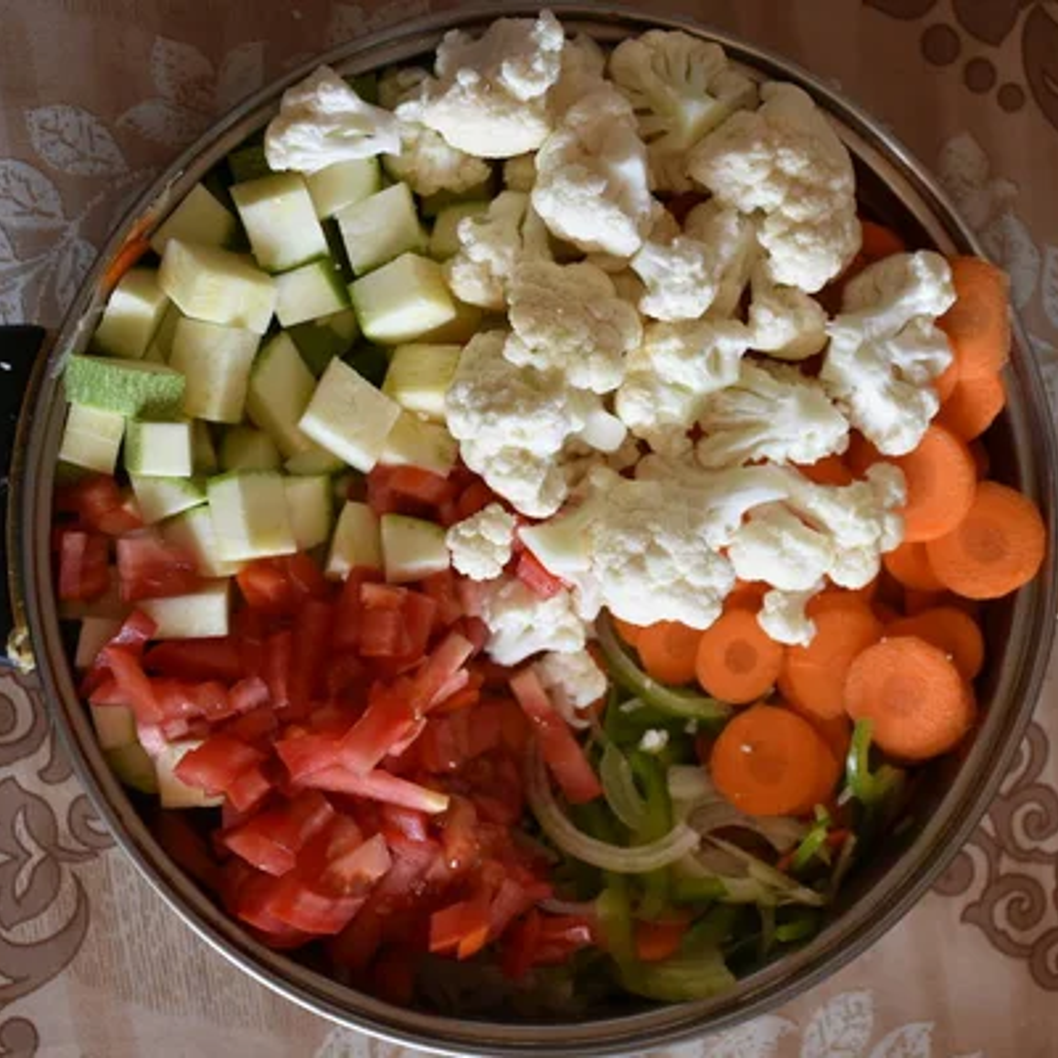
Set the gripper width for the red tomato slice @ (556, 741): how wide is it? 0.9 cm
I'm about to grab the sliced carrot @ (990, 546). How wide is it? 3.1 cm
I'd like to know the width of the diced zucchini @ (281, 395). 1.8 cm
From end to end, how long is the red tomato slice @ (556, 741)? 4.0 cm
How long is it, the diced zucchini @ (281, 395)? 3.2 cm
